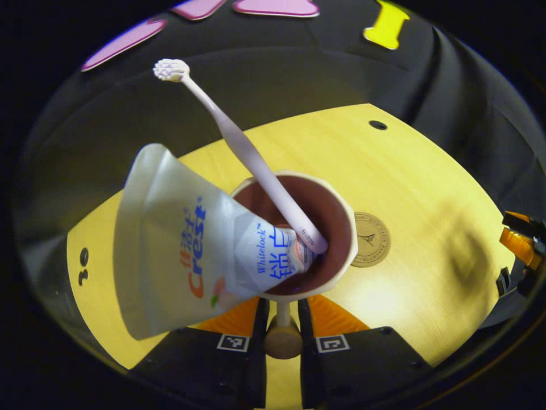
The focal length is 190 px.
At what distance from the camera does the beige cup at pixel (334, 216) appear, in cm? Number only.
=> 9.3
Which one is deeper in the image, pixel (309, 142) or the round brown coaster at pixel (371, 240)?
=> pixel (309, 142)
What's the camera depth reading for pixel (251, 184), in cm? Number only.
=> 9.1
